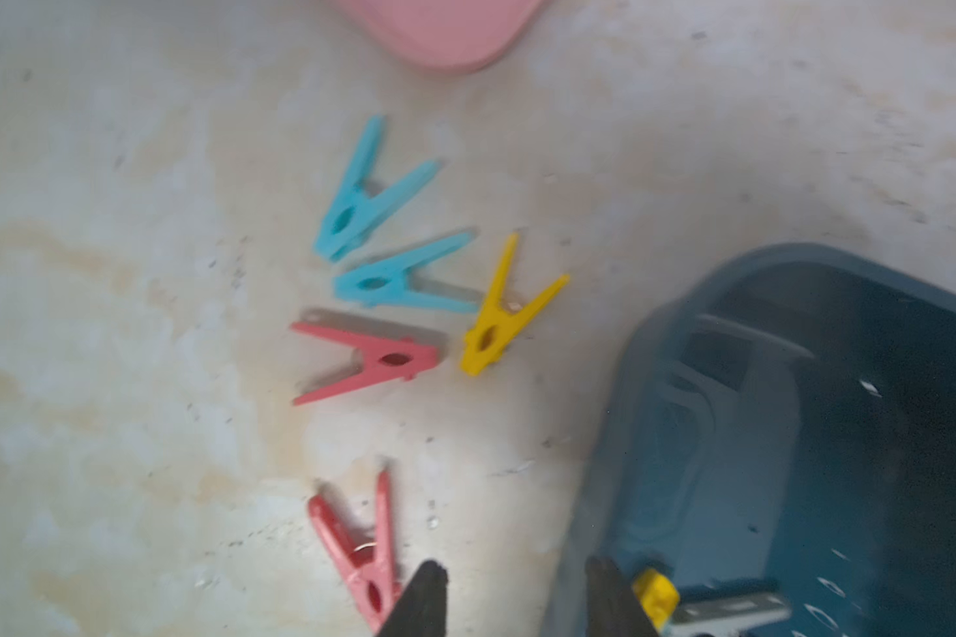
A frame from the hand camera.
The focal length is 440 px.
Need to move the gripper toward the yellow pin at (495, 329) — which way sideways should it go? left
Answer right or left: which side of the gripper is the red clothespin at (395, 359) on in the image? left
